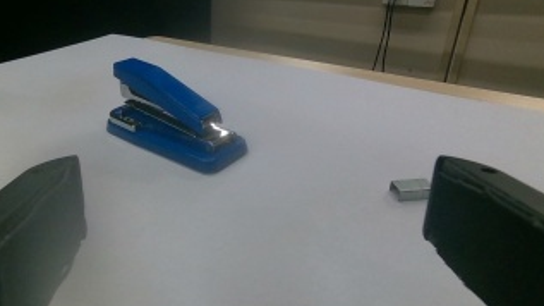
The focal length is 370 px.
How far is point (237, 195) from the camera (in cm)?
25.2
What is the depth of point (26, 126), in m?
0.36
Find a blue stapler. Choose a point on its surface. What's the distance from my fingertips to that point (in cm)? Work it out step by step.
Where the fingertips would meet: at (248, 167), depth ≈ 11.2 cm
Blue stapler: at (167, 121), depth ≈ 30.6 cm
Ahead = object depth - fingertip depth = 30.6 - 11.2 = 19.4 cm
Right of the fingertips ≈ -5.1 cm
Down from the fingertips ≈ -2.6 cm
Straight-line distance = sqrt(ahead^2 + right^2 + down^2) = sqrt(19.4^2 + (-5.1)^2 + (-2.6)^2) = 20.2 cm
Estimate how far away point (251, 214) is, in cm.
23.4
